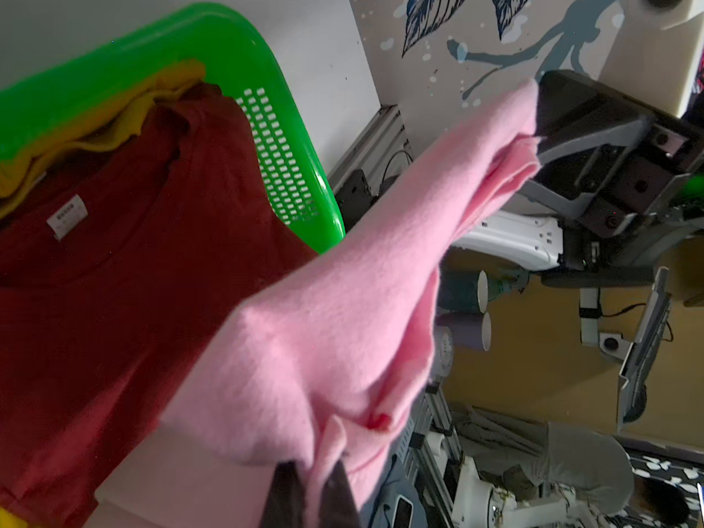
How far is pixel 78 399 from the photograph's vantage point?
228 mm

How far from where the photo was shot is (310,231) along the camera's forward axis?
0.392 meters

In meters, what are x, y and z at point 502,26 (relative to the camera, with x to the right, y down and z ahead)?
(0.234, -0.353, 0.622)

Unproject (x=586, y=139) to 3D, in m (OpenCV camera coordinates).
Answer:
(0.124, -0.063, 0.216)

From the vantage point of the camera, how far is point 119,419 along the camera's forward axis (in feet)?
0.819

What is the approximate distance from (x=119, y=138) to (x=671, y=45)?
1.042 feet

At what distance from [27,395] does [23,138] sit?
0.137 m

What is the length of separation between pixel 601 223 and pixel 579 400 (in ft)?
3.114

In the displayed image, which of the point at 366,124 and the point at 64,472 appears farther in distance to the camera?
the point at 366,124

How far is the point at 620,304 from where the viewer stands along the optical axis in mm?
822

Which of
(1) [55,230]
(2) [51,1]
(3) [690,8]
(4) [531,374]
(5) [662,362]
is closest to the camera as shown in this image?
(3) [690,8]

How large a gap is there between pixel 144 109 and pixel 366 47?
54.9 centimetres

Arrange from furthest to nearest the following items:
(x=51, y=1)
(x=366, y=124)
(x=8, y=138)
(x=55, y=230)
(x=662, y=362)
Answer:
(x=662, y=362), (x=366, y=124), (x=51, y=1), (x=55, y=230), (x=8, y=138)

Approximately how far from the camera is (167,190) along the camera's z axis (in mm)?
278

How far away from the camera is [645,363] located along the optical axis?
67.2 centimetres

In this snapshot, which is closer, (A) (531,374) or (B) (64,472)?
(B) (64,472)

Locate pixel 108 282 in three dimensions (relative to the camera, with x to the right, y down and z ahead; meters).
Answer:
(-0.169, 0.012, 0.245)

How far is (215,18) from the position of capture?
250 millimetres

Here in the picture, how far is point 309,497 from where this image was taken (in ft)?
0.289

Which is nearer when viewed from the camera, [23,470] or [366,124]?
[23,470]

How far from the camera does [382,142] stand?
684 millimetres

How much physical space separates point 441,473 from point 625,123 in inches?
35.12

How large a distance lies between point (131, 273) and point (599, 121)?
30.7 cm
